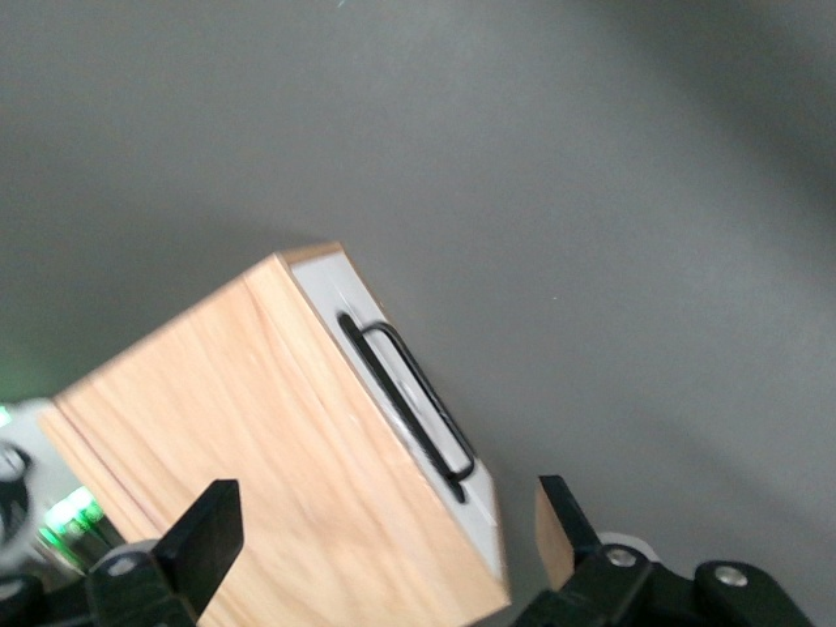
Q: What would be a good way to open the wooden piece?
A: Grip the black handle and pull gently.
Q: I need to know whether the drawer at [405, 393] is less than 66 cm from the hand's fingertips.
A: yes
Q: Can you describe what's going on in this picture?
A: A light wooden box with a white front panel and a black handle sits on a plain grey surface. Two dark gripper fingers reach in from the bottom of the view, and a green light glows near some equipment at the lower left.
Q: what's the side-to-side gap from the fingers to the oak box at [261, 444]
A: left: 12.0 cm
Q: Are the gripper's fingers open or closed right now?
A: Open, with a wide gap.
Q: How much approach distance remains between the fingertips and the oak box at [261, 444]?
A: 24.1 cm
